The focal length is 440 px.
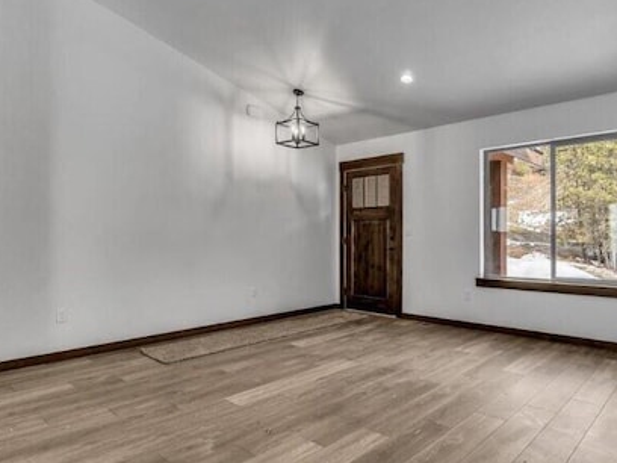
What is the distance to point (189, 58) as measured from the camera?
4.82m

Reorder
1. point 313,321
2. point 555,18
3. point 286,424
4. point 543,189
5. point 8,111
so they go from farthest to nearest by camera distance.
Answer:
point 313,321 → point 543,189 → point 8,111 → point 555,18 → point 286,424

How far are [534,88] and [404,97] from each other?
1.32 m

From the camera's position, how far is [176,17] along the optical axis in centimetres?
414

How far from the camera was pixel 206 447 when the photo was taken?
2270 millimetres

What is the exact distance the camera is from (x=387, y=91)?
4615 mm

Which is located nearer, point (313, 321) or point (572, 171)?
point (572, 171)

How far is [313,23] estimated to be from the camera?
12.2 ft

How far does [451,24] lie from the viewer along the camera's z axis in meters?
3.35

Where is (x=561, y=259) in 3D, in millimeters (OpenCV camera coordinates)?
(2638, 290, 4282)

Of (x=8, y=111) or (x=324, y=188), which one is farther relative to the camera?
(x=324, y=188)

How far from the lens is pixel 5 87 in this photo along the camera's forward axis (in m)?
3.74

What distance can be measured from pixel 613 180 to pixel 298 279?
12.6ft

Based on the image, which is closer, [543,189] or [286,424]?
[286,424]

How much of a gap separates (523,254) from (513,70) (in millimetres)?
1977

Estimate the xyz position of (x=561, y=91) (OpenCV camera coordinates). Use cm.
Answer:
(244, -135, 397)

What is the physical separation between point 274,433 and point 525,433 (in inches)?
53.8

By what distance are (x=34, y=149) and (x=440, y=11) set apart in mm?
3448

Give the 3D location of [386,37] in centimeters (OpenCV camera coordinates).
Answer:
(68, -167, 370)

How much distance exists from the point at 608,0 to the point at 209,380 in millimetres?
3864

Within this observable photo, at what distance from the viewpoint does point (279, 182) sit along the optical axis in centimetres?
570

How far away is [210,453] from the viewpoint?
2204mm

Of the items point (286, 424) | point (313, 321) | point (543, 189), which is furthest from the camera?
point (313, 321)
